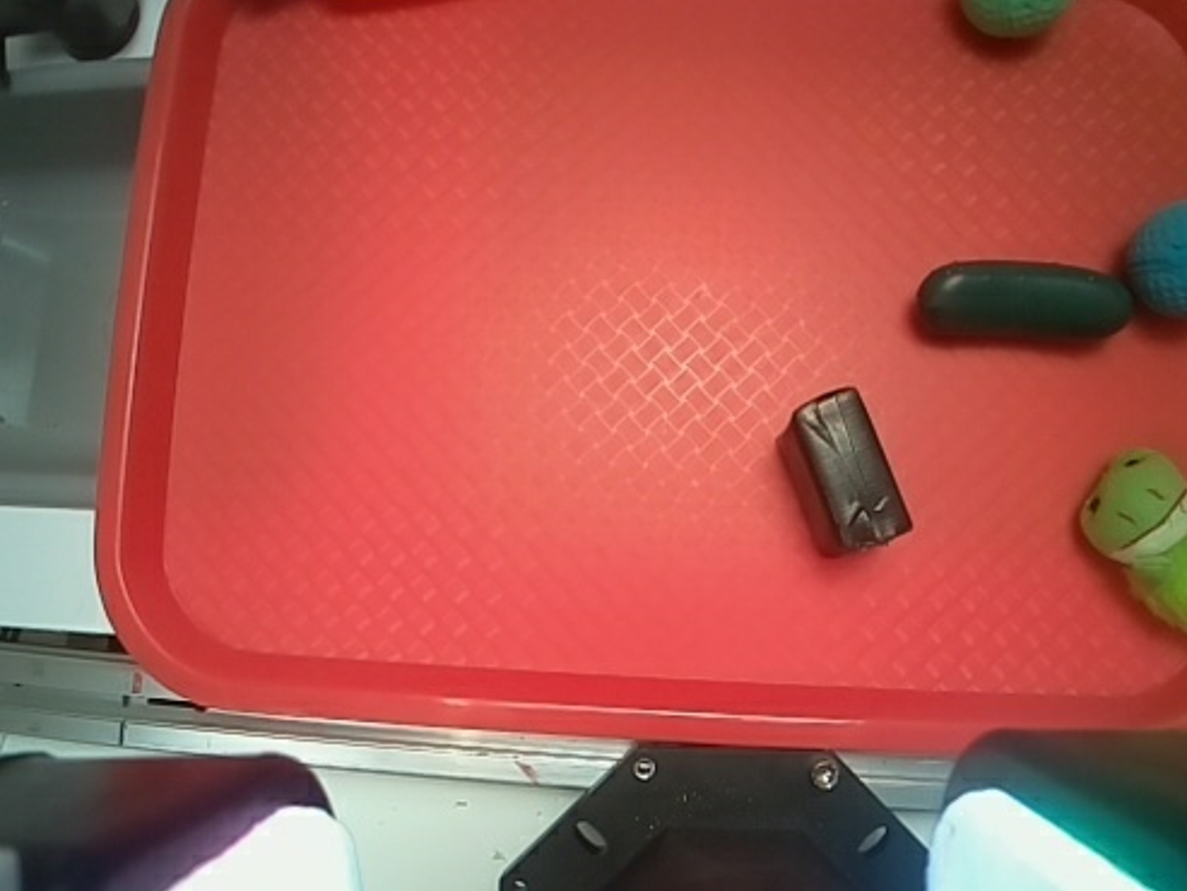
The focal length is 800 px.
What is the longest dimension of the dark capsule? A rough figure will do.
Answer: 71 millimeters
what is distance of the dark capsule to the camera
A rough figure will do.
Answer: 250 millimeters
How broad is the dark capsule? A rough figure will do.
Answer: 25 millimeters
Between the dark capsule at (1026, 299) and the red tray at (487, 677), how far is it? A rough figure will do.
Answer: 216 millimeters
How far back from the lens is the black box? A rough figure will do.
Answer: 230 millimeters
Estimate depth: the red tray. A rough figure will do.
Answer: 269 millimeters
